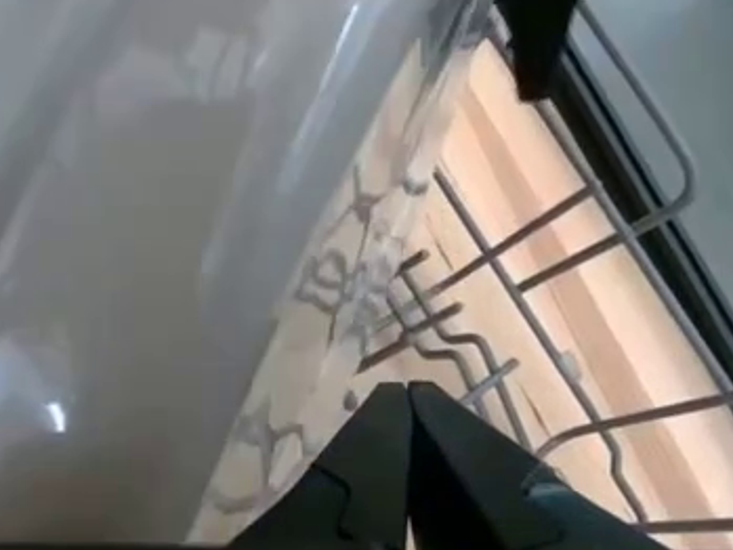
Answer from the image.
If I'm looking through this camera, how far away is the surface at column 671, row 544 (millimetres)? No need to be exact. That's 341 mm.
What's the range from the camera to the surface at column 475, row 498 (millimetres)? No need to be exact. 67 mm.
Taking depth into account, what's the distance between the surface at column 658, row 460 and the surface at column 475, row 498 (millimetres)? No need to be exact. Looks like 331 mm.
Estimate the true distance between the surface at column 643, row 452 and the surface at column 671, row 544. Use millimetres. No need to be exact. Approximately 46 mm.
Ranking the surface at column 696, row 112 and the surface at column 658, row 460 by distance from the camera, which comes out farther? the surface at column 696, row 112
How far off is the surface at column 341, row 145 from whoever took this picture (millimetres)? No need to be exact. About 65 mm.
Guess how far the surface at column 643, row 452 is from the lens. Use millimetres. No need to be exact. 355 mm.
